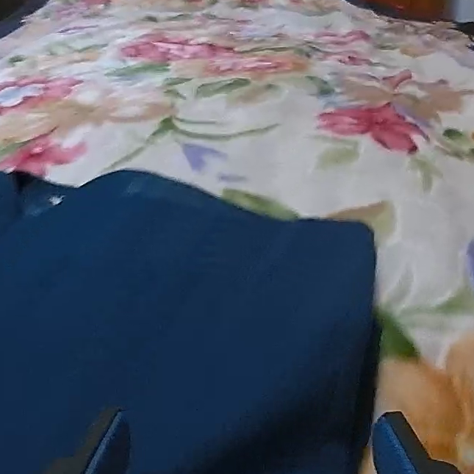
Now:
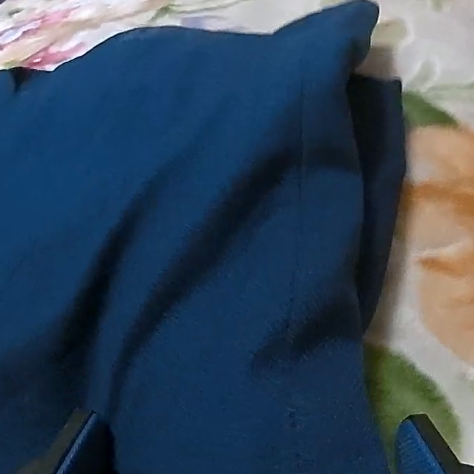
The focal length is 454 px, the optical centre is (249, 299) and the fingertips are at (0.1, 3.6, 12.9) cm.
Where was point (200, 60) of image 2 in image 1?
[205, 243]
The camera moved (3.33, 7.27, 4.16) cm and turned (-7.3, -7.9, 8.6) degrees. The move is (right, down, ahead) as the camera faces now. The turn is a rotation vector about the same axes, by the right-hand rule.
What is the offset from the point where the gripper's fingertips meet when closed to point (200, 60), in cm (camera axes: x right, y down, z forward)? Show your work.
Match in image 1: (205, 243)
Lens distortion: too large to triangulate
Depth by eye ≈ 21.7 cm
Right of the camera ≈ -2.6 cm
Down from the camera ≈ -12.7 cm
From the fingertips = (right, down, depth) - fingertips = (-2.6, -12.7, 21.7) - (0.1, 3.6, 12.9) = (-2.7, -16.3, 8.8) cm
Between the fingers? no
